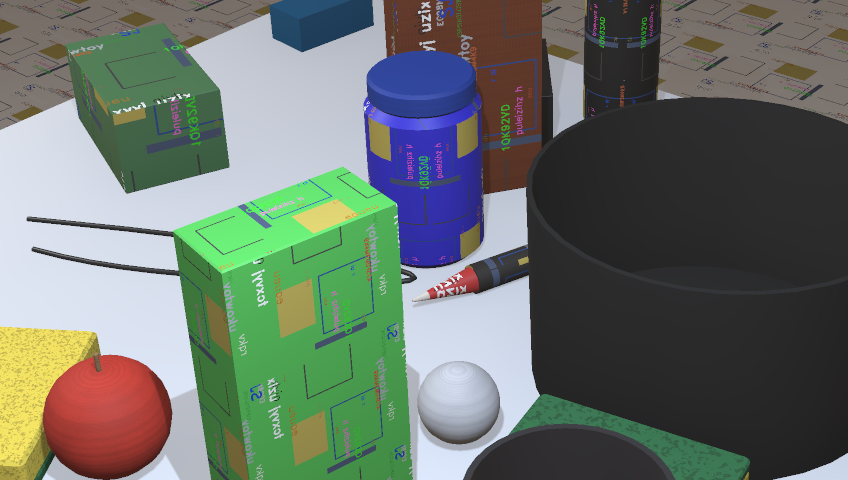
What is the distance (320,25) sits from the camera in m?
1.176

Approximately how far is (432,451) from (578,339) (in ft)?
0.324

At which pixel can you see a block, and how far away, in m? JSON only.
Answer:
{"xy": [318, 21], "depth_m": 1.173}

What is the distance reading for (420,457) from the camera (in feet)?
2.446

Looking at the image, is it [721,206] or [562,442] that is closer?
[562,442]

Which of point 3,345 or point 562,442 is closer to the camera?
point 562,442

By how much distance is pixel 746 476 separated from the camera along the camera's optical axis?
2.247 feet

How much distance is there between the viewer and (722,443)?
70.7 centimetres

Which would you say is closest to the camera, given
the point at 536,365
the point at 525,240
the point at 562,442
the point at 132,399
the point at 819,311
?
the point at 562,442

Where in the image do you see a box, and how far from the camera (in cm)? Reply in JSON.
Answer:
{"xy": [148, 107], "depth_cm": 96.5}

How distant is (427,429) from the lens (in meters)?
0.746

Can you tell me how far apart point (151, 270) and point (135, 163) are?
0.358 ft

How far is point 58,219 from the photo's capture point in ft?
3.143

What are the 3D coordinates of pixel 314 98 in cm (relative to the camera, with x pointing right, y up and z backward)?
(-8.3, 10.8, -110.2)

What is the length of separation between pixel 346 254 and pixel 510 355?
9.32 inches

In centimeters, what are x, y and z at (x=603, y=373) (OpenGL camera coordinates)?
(8.9, -6.6, -71.5)

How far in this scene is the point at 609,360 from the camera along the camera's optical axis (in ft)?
2.320

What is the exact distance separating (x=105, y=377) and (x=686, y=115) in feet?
1.166

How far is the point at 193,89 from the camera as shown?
0.982 metres
